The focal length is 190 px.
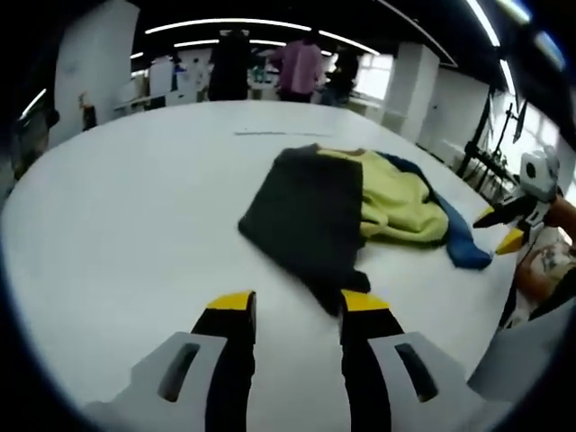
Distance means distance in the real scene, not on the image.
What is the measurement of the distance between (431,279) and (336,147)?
36.2 cm

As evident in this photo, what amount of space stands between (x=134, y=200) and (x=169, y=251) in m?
0.125

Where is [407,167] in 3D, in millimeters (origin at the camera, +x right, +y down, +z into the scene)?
(240, -97, 356)

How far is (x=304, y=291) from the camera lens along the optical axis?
151 millimetres

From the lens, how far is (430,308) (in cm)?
14.2

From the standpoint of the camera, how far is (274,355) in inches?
4.16

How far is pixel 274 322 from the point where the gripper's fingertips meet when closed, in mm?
35

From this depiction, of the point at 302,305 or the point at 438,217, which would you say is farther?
the point at 438,217

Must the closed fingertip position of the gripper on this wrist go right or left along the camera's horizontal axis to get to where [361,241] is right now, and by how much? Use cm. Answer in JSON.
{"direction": "right", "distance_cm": 7.1}

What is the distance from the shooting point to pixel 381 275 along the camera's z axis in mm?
171

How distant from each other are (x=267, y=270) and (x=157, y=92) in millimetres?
2455

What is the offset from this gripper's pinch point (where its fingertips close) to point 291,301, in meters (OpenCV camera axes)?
(-0.001, 0.021, 0.018)

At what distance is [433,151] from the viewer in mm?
3814

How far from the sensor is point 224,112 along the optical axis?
0.607 meters

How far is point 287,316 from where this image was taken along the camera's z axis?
0.433 ft

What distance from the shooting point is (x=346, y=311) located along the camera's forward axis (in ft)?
0.277

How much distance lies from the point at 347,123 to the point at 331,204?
2.106 feet

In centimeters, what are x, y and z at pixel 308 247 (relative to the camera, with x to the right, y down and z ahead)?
(1.1, 3.2, 17.0)

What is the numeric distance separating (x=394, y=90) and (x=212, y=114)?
485.8 cm

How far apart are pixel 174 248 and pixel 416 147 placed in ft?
2.938

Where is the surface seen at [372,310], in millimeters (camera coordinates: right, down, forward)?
(38, 49, 82)

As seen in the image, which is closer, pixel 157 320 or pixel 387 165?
pixel 157 320

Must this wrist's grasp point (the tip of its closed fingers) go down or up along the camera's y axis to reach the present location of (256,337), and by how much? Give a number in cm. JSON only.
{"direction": "down", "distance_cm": 3.9}

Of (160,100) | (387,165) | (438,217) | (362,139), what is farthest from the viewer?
(160,100)

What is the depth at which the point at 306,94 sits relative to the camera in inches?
75.81

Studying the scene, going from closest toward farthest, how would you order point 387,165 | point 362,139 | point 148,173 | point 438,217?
point 438,217 → point 148,173 → point 387,165 → point 362,139

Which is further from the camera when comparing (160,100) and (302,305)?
(160,100)
